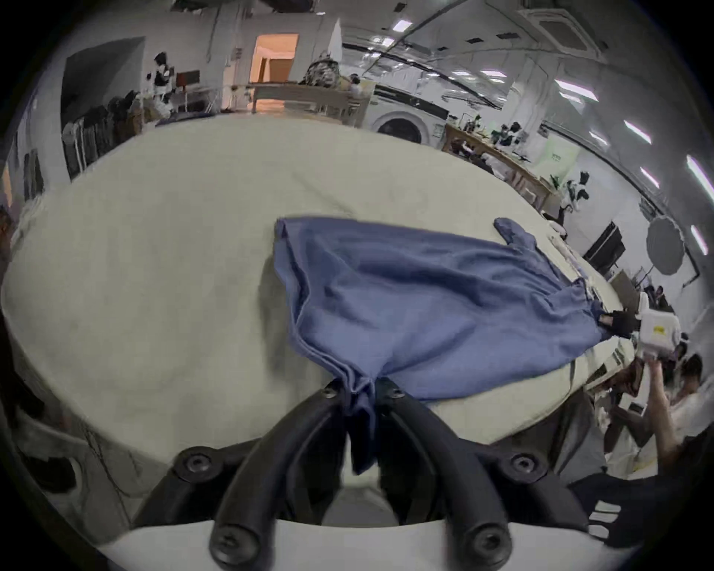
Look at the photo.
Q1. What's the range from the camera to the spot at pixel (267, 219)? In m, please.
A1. Close to 0.24 m.

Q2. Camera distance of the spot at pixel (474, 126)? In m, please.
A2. It's roughly 4.52 m from the lens.

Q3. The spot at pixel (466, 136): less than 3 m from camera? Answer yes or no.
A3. yes

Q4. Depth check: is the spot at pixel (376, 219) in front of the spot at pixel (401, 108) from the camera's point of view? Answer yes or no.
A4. yes

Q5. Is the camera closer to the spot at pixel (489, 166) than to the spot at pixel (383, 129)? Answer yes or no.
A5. no

